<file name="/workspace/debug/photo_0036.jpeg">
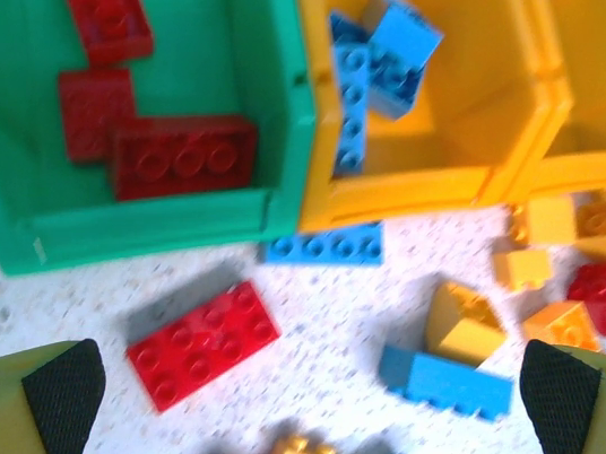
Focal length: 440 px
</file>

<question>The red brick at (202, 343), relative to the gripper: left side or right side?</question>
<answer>Left</answer>
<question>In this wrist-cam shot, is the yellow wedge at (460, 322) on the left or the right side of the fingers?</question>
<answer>Right</answer>
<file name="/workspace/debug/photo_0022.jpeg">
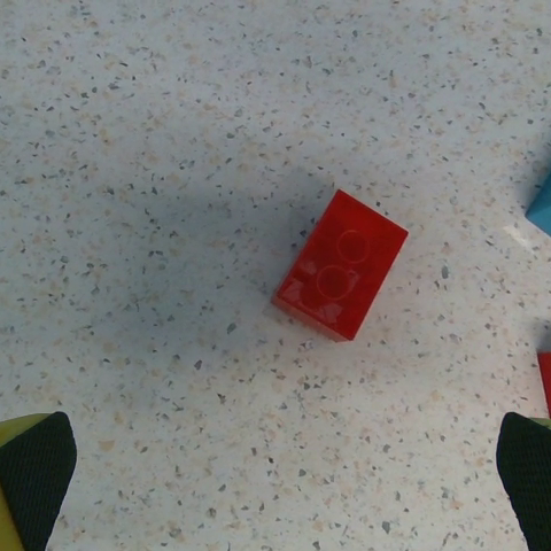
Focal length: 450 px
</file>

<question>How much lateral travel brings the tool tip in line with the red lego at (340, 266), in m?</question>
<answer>Right: 0.019 meters</answer>
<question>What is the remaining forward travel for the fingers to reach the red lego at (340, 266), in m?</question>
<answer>0.081 meters</answer>
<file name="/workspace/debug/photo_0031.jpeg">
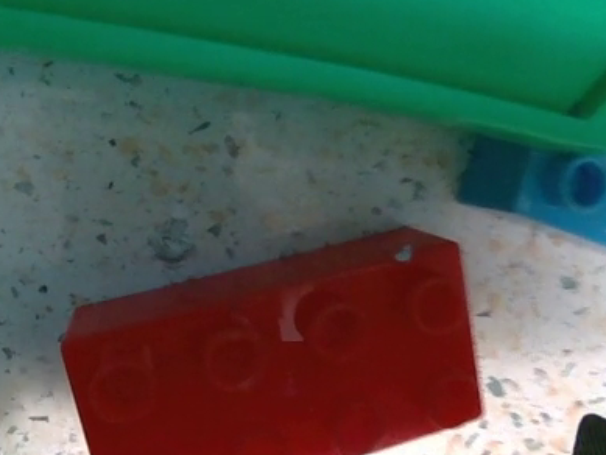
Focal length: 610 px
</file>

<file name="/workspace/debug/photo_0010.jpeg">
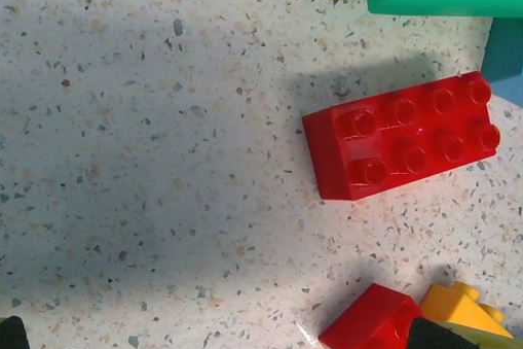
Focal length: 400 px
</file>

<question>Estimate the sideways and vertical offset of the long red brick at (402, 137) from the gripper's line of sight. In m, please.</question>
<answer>Right: 0.062 meters, up: 0.029 meters</answer>
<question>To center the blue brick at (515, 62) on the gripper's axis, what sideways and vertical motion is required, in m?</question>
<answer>Right: 0.114 meters, up: 0.049 meters</answer>
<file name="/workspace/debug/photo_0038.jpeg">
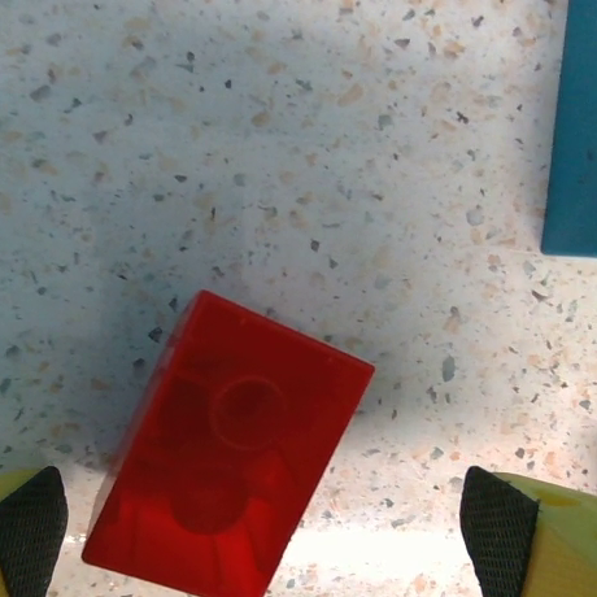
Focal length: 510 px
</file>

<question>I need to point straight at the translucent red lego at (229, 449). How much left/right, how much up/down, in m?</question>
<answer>Left: 0.006 meters, up: 0.015 meters</answer>
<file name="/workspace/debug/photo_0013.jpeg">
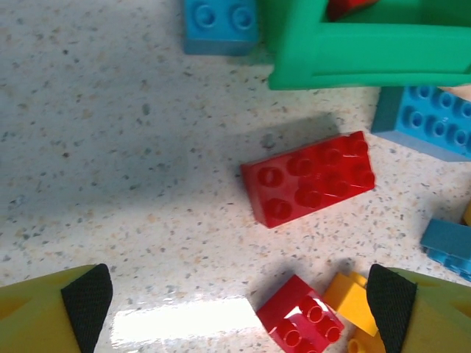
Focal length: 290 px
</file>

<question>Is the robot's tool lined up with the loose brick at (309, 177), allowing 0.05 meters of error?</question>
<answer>Yes</answer>
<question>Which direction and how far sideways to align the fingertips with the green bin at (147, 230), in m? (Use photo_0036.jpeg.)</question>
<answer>Left: 0.068 meters</answer>
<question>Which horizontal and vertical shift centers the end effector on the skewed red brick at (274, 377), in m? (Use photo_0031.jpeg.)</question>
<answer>Left: 0.002 meters, up: 0.010 meters</answer>
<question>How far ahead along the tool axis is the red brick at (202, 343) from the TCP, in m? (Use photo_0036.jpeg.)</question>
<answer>0.079 meters</answer>
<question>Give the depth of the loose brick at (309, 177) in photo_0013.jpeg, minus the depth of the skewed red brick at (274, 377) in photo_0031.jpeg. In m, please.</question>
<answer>0.046 meters</answer>
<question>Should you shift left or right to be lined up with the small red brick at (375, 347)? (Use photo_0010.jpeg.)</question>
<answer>Right</answer>
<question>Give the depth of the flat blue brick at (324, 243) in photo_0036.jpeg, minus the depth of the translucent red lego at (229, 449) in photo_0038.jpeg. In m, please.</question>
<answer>0.137 meters</answer>
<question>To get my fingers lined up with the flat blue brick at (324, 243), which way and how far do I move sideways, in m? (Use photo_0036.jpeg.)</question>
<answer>Right: 0.006 meters</answer>
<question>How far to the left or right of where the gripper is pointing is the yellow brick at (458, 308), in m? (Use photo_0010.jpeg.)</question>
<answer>Right: 0.090 meters</answer>
